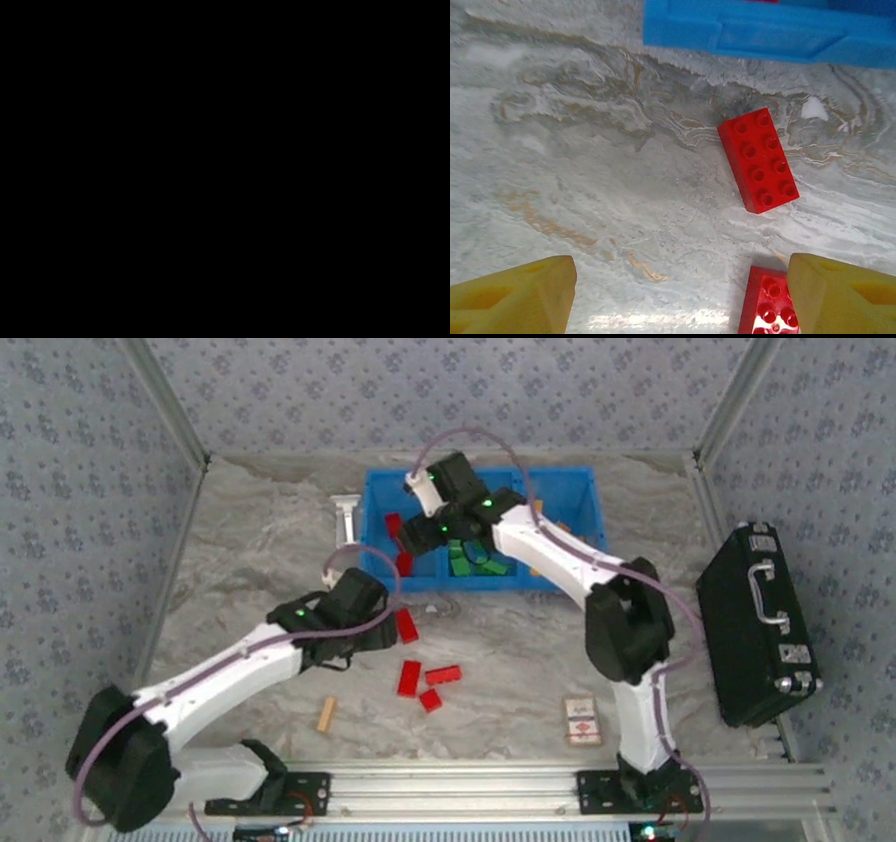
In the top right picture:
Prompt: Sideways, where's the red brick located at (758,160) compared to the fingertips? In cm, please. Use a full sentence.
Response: The left/right displacement of the red brick located at (758,160) relative to the tool tip is 5.1 cm to the right.

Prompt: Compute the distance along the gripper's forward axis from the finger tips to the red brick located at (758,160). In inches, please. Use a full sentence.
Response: In the pointing direction, the distance still to close between the jaws and the red brick located at (758,160) is 3.7 in.

